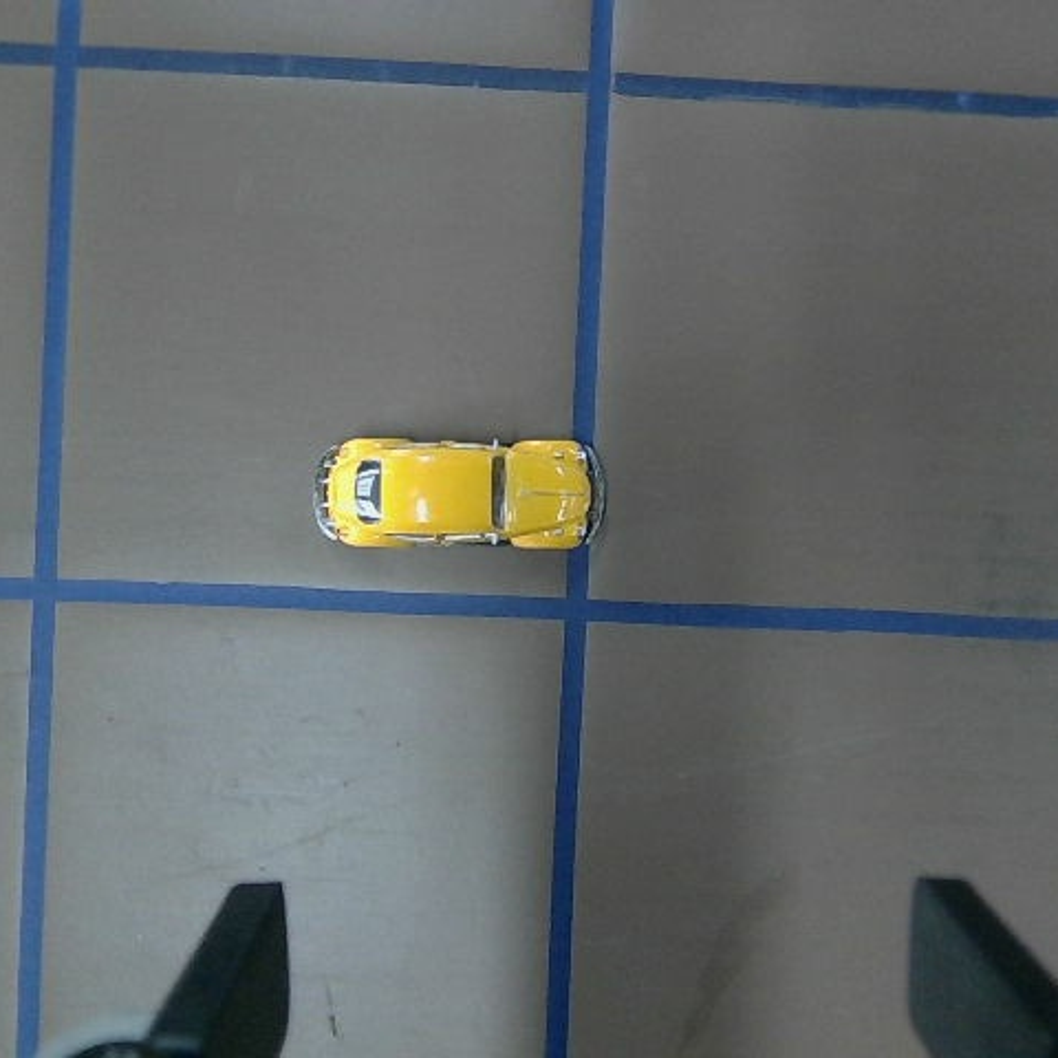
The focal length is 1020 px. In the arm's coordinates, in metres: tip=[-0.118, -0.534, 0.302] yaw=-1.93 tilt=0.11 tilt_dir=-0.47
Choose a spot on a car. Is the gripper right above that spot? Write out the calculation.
Car: at (384, 490)
Going straight down, the gripper lands at: (546, 658)
Gap right in the image ≈ -0.068 m
Gap up in the image ≈ 0.077 m
Image right, in the arm's axes = (cos(yaw), sin(yaw)) = (cos(-1.93), sin(-1.93)) = (-0.352, -0.936)
Image up, in the arm's axes = (-sin(yaw), cos(yaw)) = (0.936, -0.352)
Move = gap right × image right + gap up × image up = -0.068 × (-0.352, -0.936) + 0.077 × (0.936, -0.352) = (0.096, 0.037) m
New position = tip + move = (-0.118, -0.534) + (0.096, 0.037) = (-0.022, -0.497) m
Length of the move = √(0.096² + 0.037²) = 0.103 m
Lined up (within 0.02 m)? 0.103 ≥ 0.02, so no
